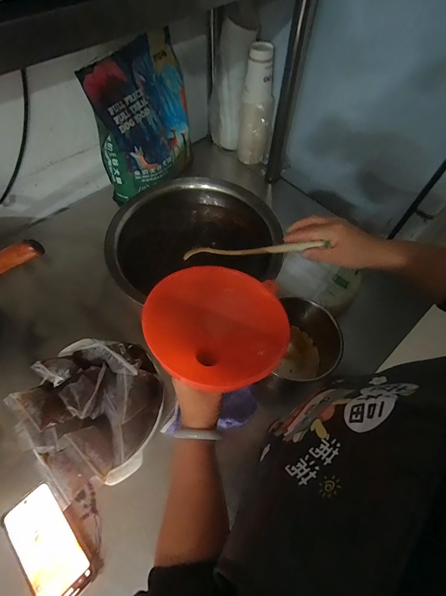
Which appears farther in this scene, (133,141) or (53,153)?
(53,153)

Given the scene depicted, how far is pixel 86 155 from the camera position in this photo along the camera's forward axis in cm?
75.1

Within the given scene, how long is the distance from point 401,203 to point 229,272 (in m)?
0.618

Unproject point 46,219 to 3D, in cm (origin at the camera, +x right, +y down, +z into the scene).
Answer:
(-48.4, -21.4, 80.0)

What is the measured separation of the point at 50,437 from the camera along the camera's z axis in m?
0.442

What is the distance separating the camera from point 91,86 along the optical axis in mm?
546

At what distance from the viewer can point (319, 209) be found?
0.818 m

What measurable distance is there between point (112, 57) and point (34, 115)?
21.7cm

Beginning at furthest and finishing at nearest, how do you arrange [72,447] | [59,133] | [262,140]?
[262,140], [59,133], [72,447]

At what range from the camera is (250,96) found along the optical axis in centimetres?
72.4

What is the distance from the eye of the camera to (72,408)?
436 mm

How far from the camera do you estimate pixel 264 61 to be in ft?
2.164

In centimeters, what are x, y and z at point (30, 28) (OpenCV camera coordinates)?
(-33.7, -47.2, 51.0)

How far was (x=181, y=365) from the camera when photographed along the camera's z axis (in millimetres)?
291

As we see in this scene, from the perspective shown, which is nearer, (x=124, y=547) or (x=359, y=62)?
(x=124, y=547)

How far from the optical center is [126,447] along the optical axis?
1.452 feet

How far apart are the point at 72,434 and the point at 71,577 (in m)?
0.191

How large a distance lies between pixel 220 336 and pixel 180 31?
31.80 inches

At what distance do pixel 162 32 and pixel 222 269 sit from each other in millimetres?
648

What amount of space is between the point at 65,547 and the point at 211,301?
0.425 metres

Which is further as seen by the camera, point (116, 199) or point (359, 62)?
point (116, 199)

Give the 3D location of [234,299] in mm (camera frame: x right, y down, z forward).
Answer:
(14, 1, 374)

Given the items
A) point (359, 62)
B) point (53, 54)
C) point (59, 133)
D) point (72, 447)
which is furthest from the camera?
point (59, 133)
